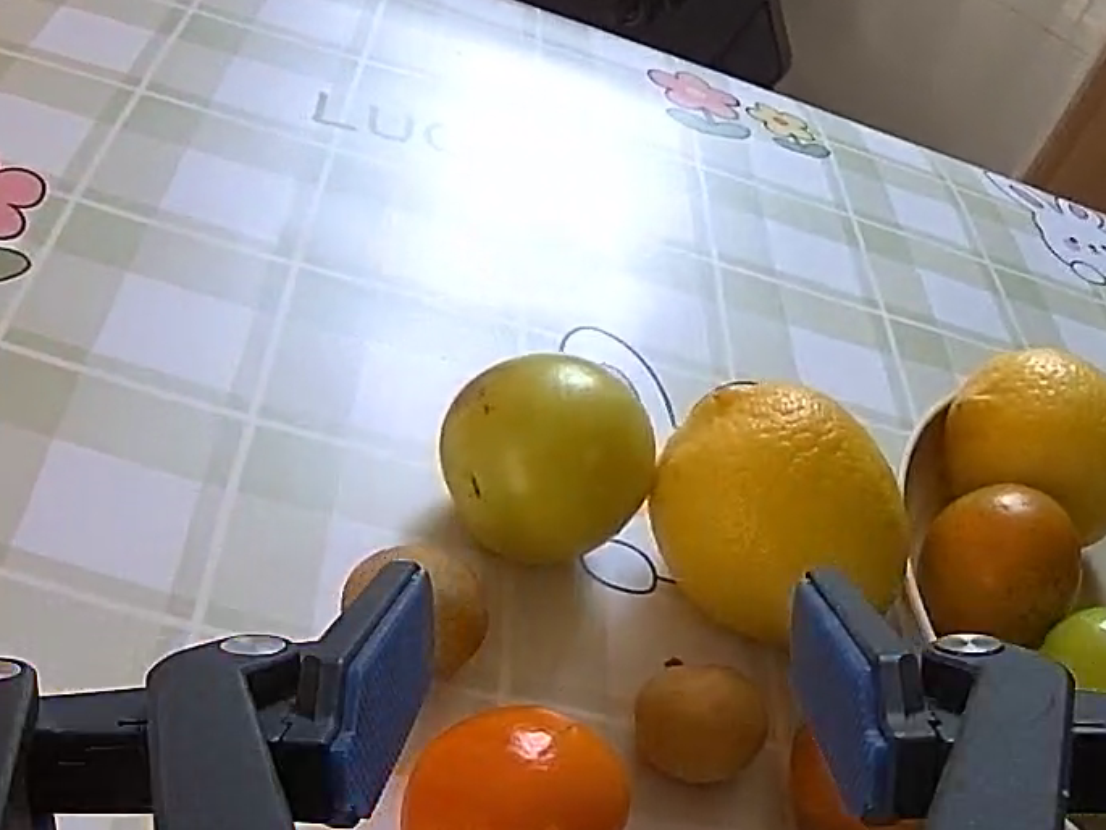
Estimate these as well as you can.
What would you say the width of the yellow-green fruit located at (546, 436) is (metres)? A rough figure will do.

Roughly 0.05 metres.

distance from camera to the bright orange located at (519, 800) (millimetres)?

Roughly 191 millimetres.

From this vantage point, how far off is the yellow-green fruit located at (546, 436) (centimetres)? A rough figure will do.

Roughly 25 centimetres.

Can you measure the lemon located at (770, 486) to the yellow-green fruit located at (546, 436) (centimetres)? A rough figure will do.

Roughly 5 centimetres.

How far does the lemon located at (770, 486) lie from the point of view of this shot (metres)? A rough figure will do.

Roughly 0.25 metres.

